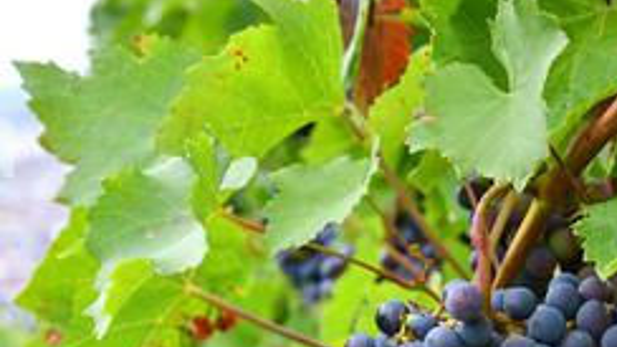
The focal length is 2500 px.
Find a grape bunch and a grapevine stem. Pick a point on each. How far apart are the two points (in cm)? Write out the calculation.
Grape bunch: pixel (314, 267), depth ≈ 147.4 cm
Grapevine stem: pixel (342, 257), depth ≈ 98.6 cm
Difference in the image plane ≈ 4.9 cm
Depth difference = 147.4 - 98.6 = 48.8 cm
Distance = sqrt(difference in the image plane^2 + depth difference^2) = sqrt(4.9^2 + 48.8^2) = 49.0 cm
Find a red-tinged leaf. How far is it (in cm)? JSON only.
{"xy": [385, 41], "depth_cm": 108.2}
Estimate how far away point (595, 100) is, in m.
0.897
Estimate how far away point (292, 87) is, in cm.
98.1
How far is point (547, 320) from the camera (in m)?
0.902
